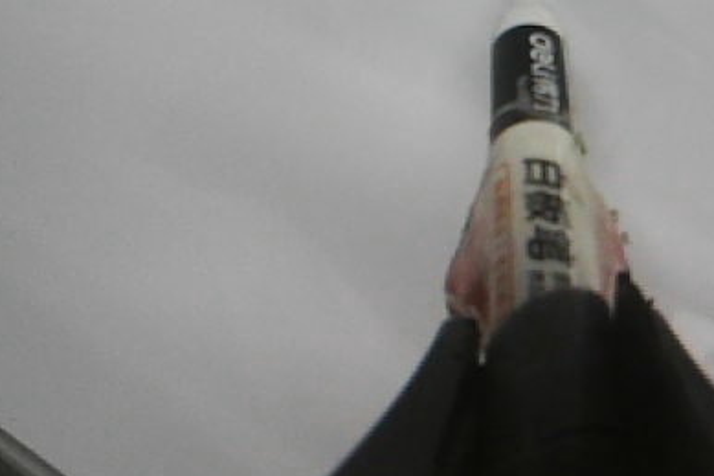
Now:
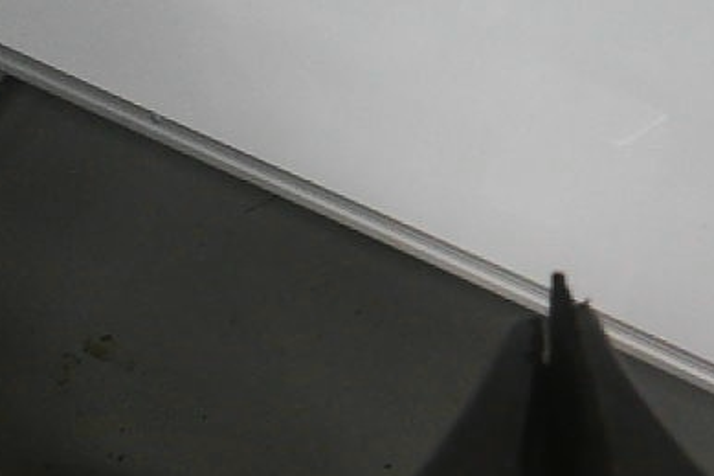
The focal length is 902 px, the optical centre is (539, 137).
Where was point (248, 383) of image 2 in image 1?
out of view
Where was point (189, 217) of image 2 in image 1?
hidden
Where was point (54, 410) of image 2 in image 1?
out of view
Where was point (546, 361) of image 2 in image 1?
on the gripper
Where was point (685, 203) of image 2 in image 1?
out of view
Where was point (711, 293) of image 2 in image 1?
out of view
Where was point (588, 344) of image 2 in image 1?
on the gripper
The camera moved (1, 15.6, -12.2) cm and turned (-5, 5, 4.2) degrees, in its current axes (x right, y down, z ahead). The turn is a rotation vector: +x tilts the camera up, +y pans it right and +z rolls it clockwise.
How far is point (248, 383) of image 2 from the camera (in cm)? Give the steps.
Match in image 1: out of view, so can't triangulate
Estimated depth ≈ 115.3 cm
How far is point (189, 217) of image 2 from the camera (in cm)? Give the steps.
Match in image 1: hidden, so can't triangulate
Estimated depth ≈ 124.9 cm
